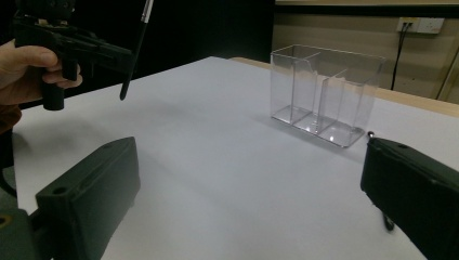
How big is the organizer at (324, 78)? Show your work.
Real span ≈ 13.0 cm
Opposite edges: (271, 86), (372, 103)
Span in pixels = √((372 - 271)² + (103 - 86)²) = 102 px
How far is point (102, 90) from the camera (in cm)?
53.1
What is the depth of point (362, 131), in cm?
30.3
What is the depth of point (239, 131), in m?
0.34
